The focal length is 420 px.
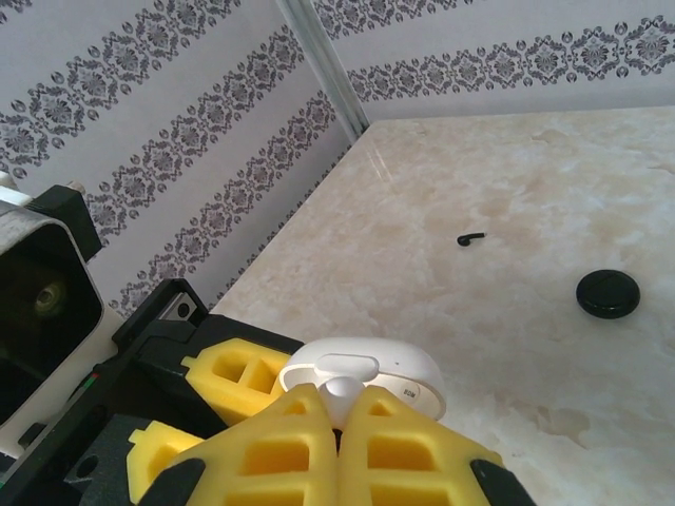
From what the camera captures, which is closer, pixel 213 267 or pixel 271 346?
pixel 271 346

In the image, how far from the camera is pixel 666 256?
0.384 metres

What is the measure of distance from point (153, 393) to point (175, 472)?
0.101m

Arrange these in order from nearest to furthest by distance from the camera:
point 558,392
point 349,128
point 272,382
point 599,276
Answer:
point 272,382
point 558,392
point 599,276
point 349,128

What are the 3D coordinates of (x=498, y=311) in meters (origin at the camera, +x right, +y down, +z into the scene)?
(0.167, 0.056, 0.429)

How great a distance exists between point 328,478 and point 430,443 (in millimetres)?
20

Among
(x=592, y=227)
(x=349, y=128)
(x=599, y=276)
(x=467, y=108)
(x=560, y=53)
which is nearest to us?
(x=599, y=276)

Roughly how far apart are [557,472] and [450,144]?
49.4 cm

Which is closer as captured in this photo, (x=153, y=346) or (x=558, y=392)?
(x=153, y=346)

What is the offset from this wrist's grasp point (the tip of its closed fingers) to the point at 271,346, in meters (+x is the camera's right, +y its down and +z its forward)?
(-0.023, -0.005, 0.047)

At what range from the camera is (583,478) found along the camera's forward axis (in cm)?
30.4

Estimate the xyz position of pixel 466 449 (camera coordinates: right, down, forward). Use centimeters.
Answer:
(2.1, 3.1, 6.6)

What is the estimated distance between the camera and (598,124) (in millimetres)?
539

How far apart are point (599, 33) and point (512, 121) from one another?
154 mm

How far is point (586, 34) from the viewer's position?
1.689 feet

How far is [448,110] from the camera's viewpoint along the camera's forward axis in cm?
73.2

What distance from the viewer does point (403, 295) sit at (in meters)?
0.505

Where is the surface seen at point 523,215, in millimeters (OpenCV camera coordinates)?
(224, -50, 498)

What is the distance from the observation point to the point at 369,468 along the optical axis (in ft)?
0.203

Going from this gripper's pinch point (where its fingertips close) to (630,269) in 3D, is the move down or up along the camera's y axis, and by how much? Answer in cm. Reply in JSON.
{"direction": "up", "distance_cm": 2.4}

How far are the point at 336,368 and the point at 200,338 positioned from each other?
63 millimetres

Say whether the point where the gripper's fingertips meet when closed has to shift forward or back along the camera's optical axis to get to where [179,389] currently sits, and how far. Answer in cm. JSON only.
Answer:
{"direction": "forward", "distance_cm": 4.8}

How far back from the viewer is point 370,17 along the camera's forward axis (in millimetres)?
687

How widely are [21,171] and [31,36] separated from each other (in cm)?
16.6

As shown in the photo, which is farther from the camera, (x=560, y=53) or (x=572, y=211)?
(x=560, y=53)

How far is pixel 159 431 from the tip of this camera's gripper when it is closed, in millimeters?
52

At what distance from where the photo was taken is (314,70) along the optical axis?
80.5 cm
